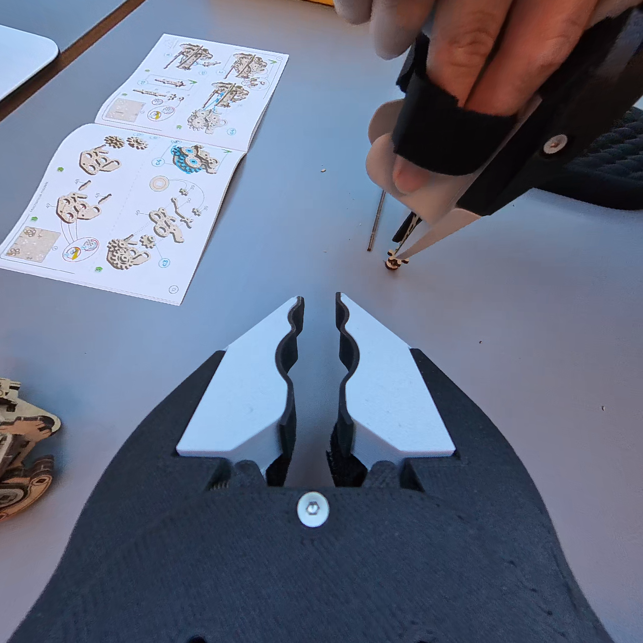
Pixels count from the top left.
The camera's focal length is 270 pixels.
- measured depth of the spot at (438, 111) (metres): 0.09
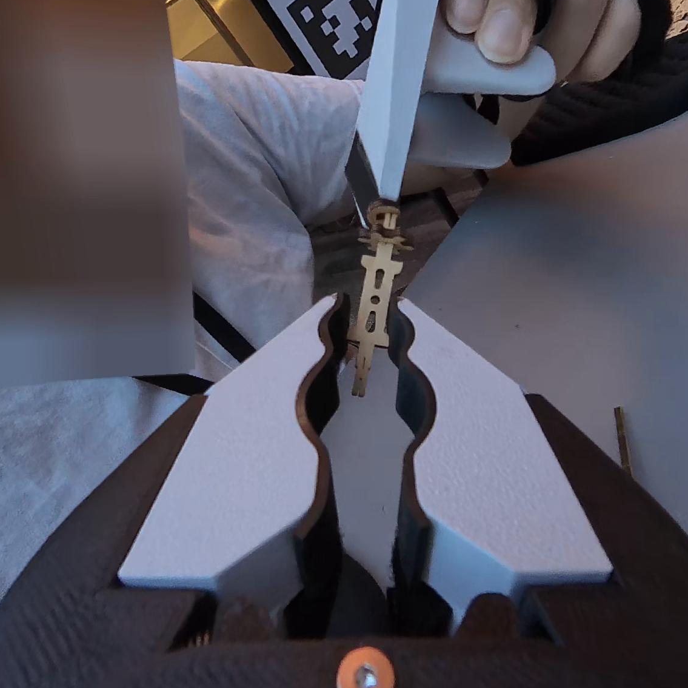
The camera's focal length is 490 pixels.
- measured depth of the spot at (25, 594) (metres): 0.06
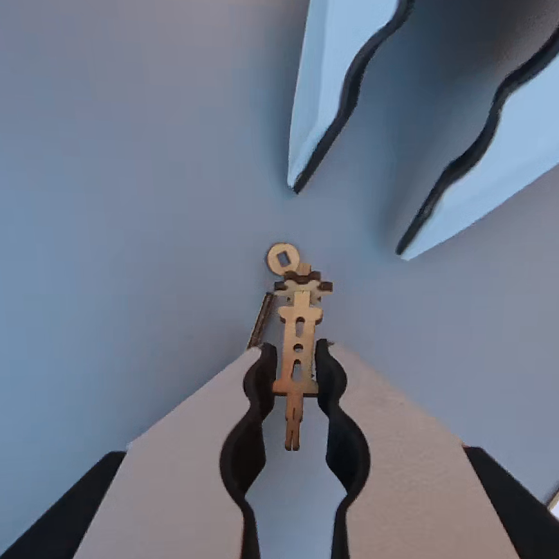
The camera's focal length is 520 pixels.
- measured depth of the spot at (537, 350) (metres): 0.18
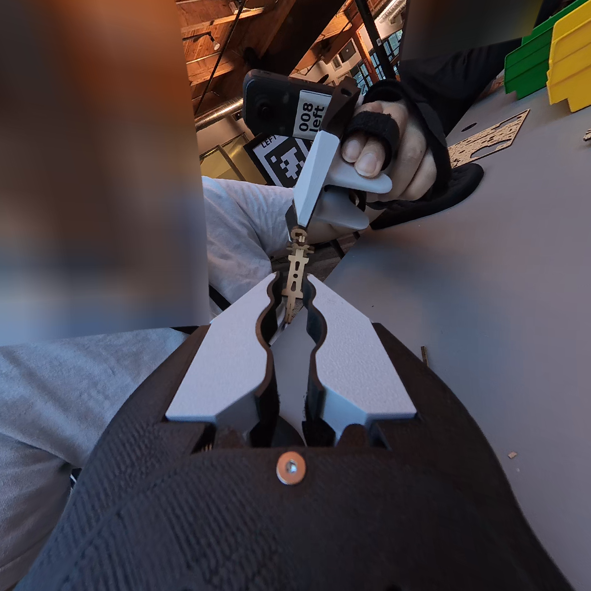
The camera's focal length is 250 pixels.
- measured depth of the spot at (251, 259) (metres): 0.41
